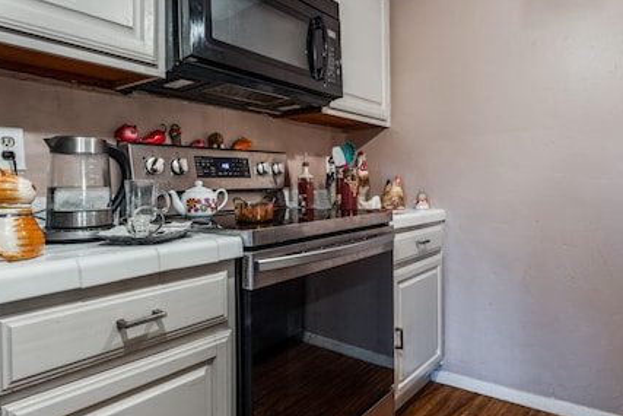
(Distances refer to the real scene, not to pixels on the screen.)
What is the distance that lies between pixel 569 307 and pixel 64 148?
6.33 ft

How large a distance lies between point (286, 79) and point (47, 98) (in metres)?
0.73

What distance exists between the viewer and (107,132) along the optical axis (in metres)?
1.45

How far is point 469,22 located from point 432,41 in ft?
0.64

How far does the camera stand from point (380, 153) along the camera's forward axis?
2.34 meters

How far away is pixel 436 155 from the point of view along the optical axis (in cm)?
213

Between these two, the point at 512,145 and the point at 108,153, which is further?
the point at 512,145

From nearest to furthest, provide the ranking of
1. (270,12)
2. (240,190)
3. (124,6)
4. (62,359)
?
1. (62,359)
2. (124,6)
3. (270,12)
4. (240,190)

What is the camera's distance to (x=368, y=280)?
5.07ft

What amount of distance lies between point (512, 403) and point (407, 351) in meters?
0.58

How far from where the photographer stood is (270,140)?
2.01m

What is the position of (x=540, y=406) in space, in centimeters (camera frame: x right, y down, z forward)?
(100, 85, 188)

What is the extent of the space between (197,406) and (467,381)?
4.86 ft

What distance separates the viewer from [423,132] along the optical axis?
2.17 meters

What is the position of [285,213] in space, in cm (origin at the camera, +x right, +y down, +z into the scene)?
(-9, 2, 168)

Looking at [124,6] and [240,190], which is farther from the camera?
[240,190]

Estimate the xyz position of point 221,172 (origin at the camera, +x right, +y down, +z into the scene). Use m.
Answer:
(-0.34, -0.14, 1.72)

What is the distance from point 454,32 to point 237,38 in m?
1.18

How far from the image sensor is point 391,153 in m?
2.29

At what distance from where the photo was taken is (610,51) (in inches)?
64.1

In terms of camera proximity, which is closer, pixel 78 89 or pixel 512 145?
pixel 78 89

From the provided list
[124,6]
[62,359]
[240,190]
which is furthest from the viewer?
[240,190]

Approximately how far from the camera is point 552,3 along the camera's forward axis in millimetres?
1746
